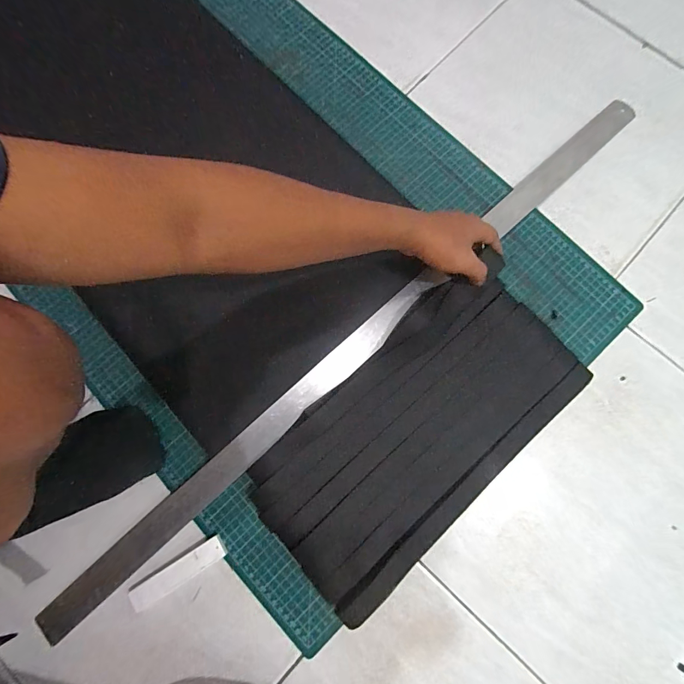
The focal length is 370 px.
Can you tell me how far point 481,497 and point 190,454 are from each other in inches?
14.13

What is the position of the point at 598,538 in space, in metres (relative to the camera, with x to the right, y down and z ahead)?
(0.300, 0.229, 0.438)

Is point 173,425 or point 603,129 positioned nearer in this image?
point 173,425

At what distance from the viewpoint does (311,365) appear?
479 millimetres

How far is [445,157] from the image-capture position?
1.781 feet

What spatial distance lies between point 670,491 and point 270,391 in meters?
0.499

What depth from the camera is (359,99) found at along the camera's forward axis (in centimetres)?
56.2

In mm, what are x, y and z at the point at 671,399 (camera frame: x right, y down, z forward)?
(415, 72, 471)

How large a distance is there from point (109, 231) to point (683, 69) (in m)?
0.825

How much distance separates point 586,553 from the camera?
0.435 metres

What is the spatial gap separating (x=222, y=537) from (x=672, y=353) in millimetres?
608

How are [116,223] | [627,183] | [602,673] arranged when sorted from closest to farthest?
[116,223] < [602,673] < [627,183]

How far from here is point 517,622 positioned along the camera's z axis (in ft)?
1.399

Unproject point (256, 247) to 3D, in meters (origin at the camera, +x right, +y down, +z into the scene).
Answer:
(-0.069, -0.077, 0.305)

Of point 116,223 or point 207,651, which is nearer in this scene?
point 116,223

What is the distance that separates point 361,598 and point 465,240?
1.323 feet

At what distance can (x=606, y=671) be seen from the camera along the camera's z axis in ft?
1.358

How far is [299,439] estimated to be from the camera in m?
0.453

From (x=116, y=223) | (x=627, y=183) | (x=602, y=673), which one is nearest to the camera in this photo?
(x=116, y=223)

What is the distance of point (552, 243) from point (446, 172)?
0.581 ft

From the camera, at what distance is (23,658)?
1.367ft

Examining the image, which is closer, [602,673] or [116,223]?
[116,223]

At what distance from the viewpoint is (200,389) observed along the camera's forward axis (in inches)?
19.16
